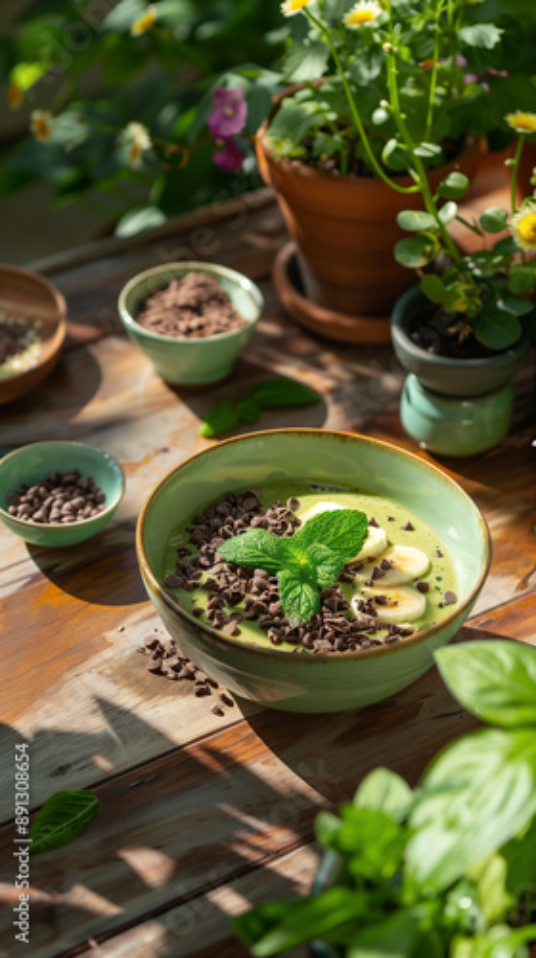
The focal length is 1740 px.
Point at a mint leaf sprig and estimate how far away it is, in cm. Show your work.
Pixel: (301, 558)
Edges: (223, 558), (366, 535)
Apparent size = √((366 - 223)² + (558 - 535)²) = 145 px
Real size ≈ 6.5 cm
Depth = focal length × real size / apparent size = 1740 × 6.5 / 145 = 78.0 cm
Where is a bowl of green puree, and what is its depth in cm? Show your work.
Pixel: (312, 564)
Edges: (136, 552), (485, 579)
Apparent size = √((485 - 136)² + (579 - 552)²) = 350 px
Real size ≈ 16.0 cm
Depth = focal length × real size / apparent size = 1740 × 16.0 / 350 = 79.5 cm
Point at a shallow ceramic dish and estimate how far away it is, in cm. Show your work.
Pixel: (312, 468)
Edges: (136, 545), (485, 575)
Apparent size = √((485 - 136)² + (575 - 545)²) = 350 px
Real size ≈ 16.4 cm
Depth = focal length × real size / apparent size = 1740 × 16.4 / 350 = 81.5 cm
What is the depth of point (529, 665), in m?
0.644
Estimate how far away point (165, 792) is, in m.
0.753
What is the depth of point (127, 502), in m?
0.902
